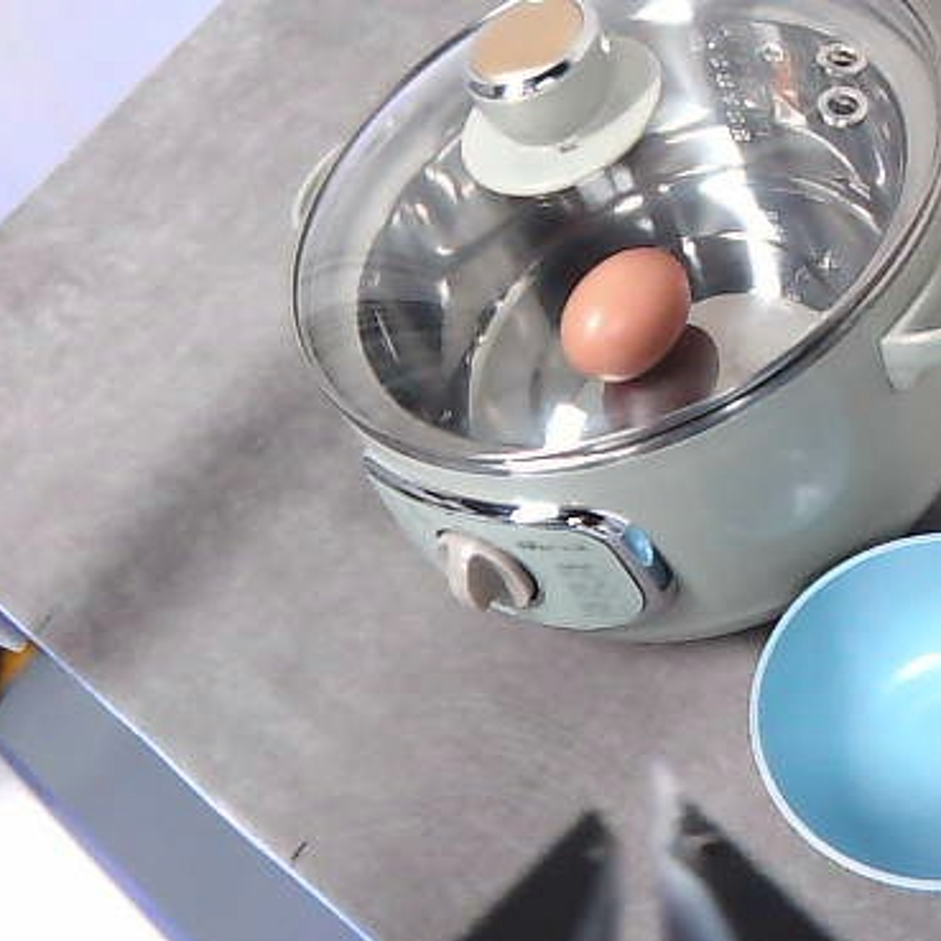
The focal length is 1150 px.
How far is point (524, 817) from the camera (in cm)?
44.5
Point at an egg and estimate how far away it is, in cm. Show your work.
Pixel: (628, 307)
Opposite edges: (575, 365), (680, 260)
Size in pixels = sqrt((680 - 575)^2 + (365 - 260)^2) = 148 px
Actual size ≈ 5.8 cm
Distance = focal length * actual size / size in pixels = 1150 * 5.8 / 148 = 45.1 cm
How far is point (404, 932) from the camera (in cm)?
43.8
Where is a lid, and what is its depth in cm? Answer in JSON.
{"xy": [781, 164], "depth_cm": 45.8}
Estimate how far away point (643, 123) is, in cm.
36.2
